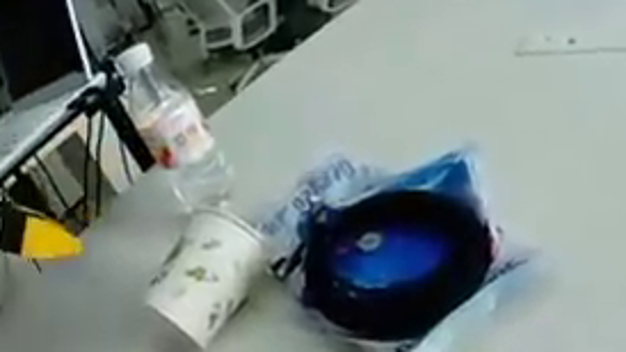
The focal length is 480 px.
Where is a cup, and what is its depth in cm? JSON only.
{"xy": [204, 275], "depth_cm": 29.5}
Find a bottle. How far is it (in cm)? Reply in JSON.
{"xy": [167, 129], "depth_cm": 39.6}
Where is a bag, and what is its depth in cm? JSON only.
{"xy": [400, 259], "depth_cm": 28.3}
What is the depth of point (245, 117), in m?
0.65
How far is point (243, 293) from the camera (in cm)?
31.6
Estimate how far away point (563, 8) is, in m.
0.56
